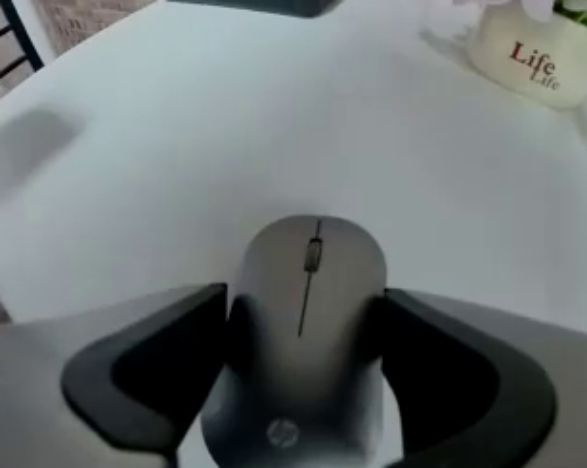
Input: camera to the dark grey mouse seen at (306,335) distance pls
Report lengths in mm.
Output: ~116 millimetres
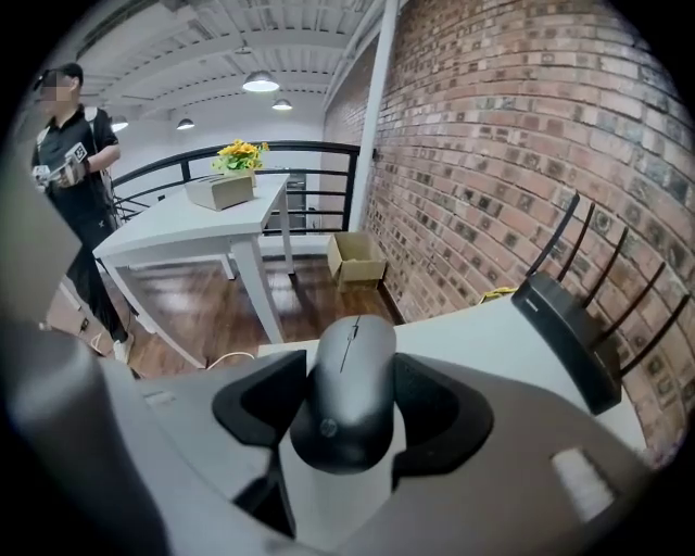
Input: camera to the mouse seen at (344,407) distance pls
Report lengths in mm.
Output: ~72 millimetres
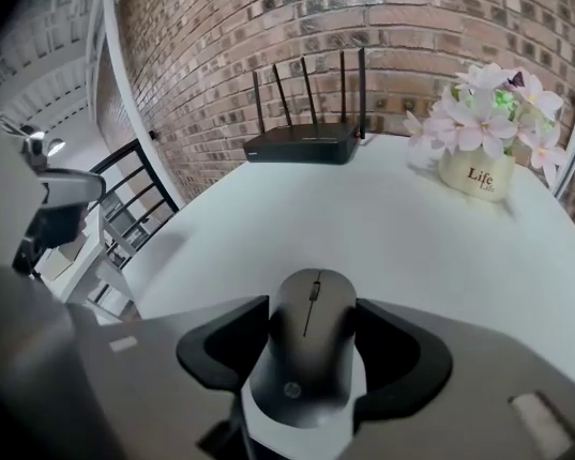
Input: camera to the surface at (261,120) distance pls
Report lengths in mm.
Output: ~404 millimetres
